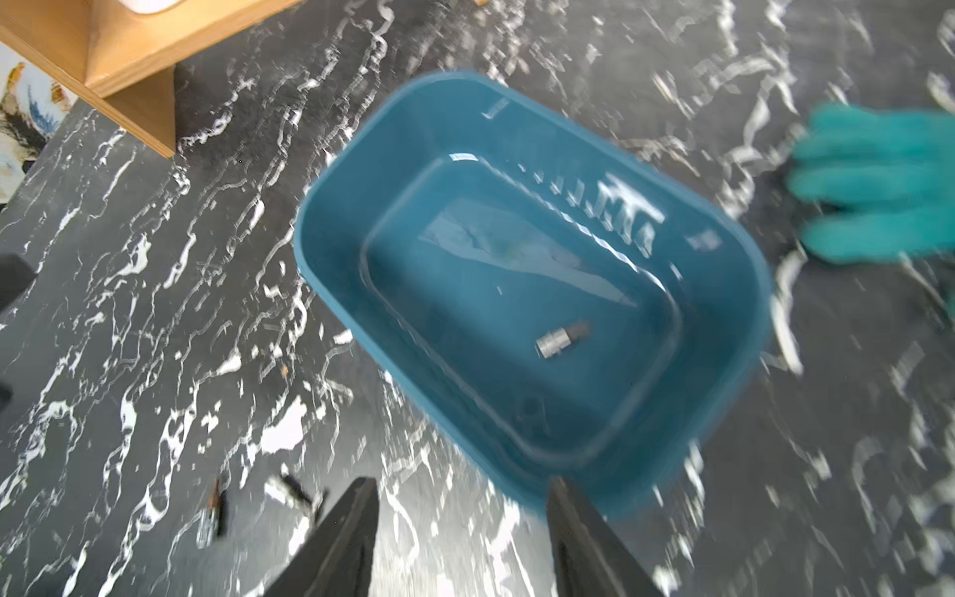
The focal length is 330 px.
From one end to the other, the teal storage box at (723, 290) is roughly 24.8 cm.
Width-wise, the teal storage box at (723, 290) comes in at 16.7 cm.
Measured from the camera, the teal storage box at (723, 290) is 17.2 cm away.
